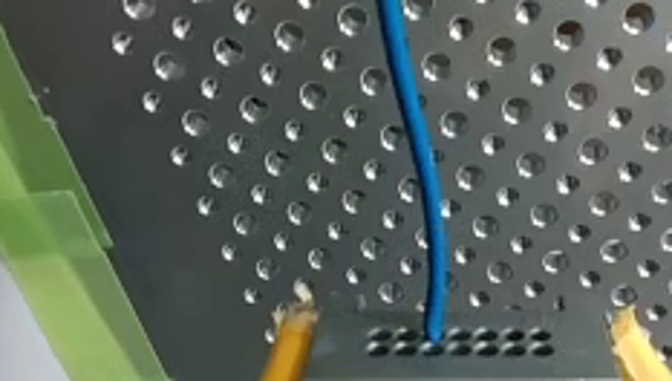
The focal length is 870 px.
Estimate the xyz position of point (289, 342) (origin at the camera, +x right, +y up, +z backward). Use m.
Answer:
(-0.007, -0.022, -0.127)

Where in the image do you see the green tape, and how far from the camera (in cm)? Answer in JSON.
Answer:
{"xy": [44, 186], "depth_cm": 30.9}

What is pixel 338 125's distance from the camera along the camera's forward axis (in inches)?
10.96

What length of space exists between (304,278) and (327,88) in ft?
0.250

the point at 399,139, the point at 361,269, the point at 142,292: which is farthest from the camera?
the point at 142,292

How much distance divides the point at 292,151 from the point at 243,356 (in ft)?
0.314

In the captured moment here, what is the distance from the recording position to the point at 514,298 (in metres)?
0.305

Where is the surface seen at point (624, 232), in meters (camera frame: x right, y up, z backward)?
(0.096, -0.014, -0.282)

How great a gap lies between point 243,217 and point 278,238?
1.4 cm

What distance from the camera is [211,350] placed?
34.0 cm

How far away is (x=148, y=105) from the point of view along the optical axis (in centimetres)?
28.7

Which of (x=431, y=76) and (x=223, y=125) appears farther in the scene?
(x=223, y=125)

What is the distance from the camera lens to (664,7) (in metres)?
0.241

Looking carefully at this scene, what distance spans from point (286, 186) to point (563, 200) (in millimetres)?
92

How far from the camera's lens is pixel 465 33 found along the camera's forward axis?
25.8cm

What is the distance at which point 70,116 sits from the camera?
0.293 meters

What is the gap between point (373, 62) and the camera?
26.5 cm

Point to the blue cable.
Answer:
(413, 99)

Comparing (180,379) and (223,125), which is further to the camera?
(180,379)
